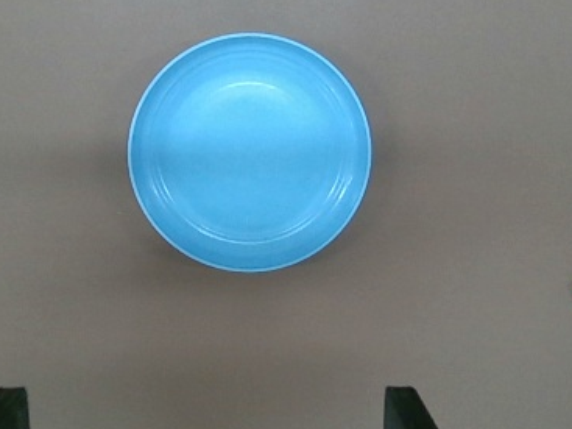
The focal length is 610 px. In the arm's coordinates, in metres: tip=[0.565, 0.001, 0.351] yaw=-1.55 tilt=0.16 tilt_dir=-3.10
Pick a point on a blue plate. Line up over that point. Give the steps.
Blue plate: pixel (250, 138)
Where the gripper would land: (231, 142)
Offset right in the image ~ 0.015 m
Offset up in the image ~ 0.004 m
Image right, in the arm's axes = (cos(yaw), sin(yaw)) = (cos(-1.55), sin(-1.55)) = (0.021, -1.000)
Image up, in the arm's axes = (-sin(yaw), cos(yaw)) = (1.000, 0.021)
Move = offset right * image right + offset up * image up = 0.015 * (0.021, -1.000) + 0.004 * (1.000, 0.021) = (0.004, -0.015) m
New position = tip + move = (0.565, 0.001) + (0.004, -0.015) = (0.569, -0.014) m
Distance to move = sqrt(0.004**2 + (-0.015)**2) = 0.016 m
Lined up before the move (within 0.02 m)? 0.016 < 0.02, so yes
